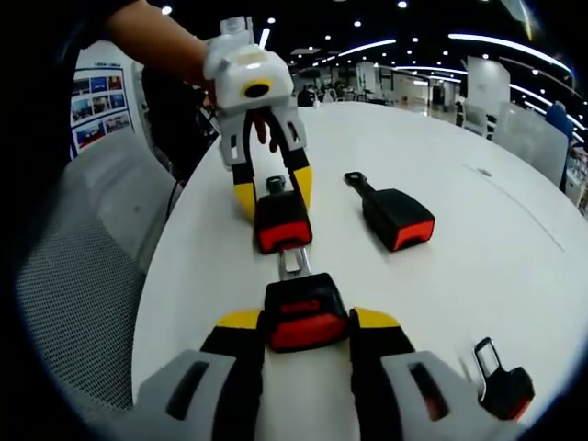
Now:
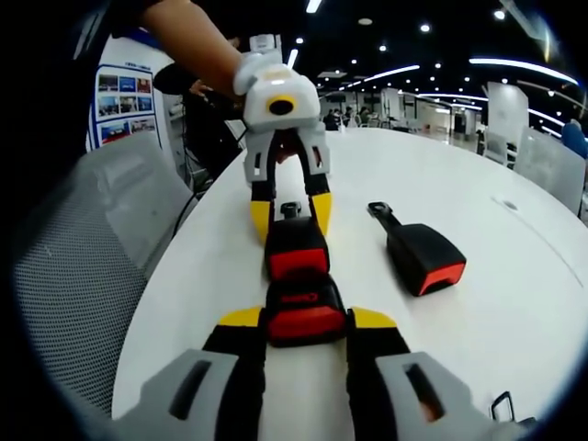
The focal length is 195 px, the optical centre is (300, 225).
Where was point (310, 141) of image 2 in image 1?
[285, 118]
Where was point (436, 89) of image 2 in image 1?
[414, 62]
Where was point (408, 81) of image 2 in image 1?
[384, 54]
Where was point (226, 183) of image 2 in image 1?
[207, 169]
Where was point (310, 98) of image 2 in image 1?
[284, 80]
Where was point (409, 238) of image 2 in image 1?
[382, 202]
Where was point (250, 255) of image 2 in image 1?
[240, 235]
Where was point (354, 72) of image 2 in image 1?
[327, 47]
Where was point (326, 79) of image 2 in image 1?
[299, 56]
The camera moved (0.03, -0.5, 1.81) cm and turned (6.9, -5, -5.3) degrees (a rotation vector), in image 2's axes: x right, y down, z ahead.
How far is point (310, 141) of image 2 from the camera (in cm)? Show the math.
Match in image 1: (285, 118)
Lens distortion: too large to triangulate
Depth by eye: about 19.6 cm
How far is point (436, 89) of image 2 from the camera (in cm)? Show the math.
Match in image 1: (414, 62)
Lens distortion: too large to triangulate
Depth by eye: about 369.4 cm
